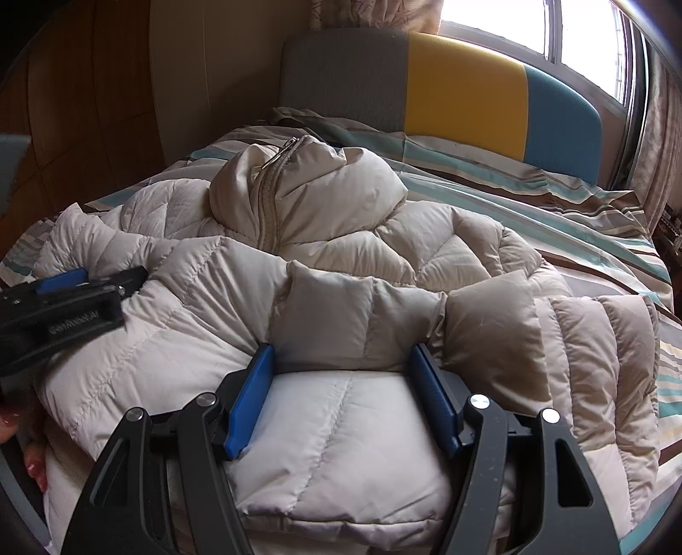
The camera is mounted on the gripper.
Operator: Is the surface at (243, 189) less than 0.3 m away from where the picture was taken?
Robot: yes
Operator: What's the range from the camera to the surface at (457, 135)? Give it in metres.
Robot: 0.592 m
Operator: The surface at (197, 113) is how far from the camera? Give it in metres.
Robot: 0.983 m
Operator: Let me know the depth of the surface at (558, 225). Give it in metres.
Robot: 0.363 m
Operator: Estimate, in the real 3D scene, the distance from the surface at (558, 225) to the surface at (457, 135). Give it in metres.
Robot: 0.388 m
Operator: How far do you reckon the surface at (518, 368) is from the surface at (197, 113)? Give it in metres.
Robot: 1.505 m
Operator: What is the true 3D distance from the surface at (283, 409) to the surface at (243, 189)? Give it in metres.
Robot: 0.139 m
